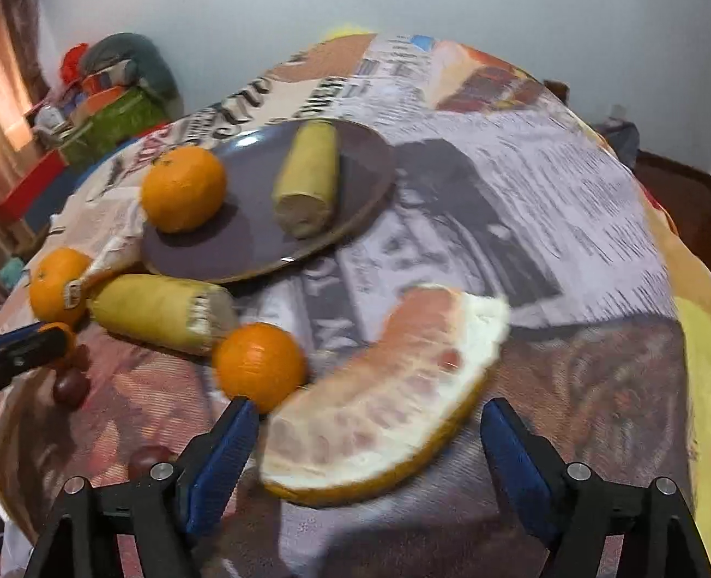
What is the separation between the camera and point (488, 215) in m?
0.193

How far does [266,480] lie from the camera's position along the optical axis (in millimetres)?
96

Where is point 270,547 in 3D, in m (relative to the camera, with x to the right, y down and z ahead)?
(-0.031, 0.089, 0.089)

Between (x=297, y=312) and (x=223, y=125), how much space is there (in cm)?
41.0

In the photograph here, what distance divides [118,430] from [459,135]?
0.322 metres

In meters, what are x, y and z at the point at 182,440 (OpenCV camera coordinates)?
(-0.076, 0.064, 0.122)

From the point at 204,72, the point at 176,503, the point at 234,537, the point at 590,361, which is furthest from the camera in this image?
the point at 204,72

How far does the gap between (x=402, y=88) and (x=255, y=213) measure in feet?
1.058

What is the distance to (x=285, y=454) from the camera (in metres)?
0.103

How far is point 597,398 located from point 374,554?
4.74 inches

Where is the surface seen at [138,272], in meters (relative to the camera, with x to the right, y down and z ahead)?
(-0.141, -0.014, 0.187)

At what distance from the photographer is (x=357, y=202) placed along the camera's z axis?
7.84 inches

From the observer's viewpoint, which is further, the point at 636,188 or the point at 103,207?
the point at 103,207

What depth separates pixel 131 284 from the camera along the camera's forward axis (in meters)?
0.156

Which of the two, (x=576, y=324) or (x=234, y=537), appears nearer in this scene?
(x=234, y=537)

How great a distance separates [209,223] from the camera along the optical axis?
229 millimetres

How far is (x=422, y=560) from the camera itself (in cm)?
8.3

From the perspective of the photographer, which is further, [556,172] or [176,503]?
[556,172]

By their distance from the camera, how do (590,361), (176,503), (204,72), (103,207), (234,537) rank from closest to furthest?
(176,503) < (234,537) < (590,361) < (103,207) < (204,72)

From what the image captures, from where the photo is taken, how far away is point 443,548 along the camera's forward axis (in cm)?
8.5

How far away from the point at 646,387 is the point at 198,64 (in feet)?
5.984

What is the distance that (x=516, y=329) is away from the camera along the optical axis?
0.142 meters

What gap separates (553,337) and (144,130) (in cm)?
179.3
